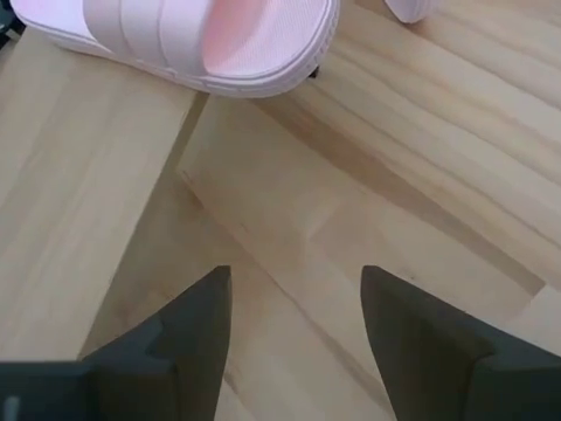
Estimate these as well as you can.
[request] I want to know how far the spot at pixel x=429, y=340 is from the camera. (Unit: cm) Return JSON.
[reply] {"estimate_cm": 7.2}
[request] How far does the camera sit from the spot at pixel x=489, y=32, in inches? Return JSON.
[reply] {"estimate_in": 13.4}
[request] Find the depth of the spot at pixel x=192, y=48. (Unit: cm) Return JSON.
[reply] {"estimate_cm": 19.0}
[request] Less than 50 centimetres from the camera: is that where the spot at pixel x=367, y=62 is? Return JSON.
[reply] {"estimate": true}
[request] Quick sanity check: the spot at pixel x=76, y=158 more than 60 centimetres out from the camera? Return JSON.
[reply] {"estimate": false}
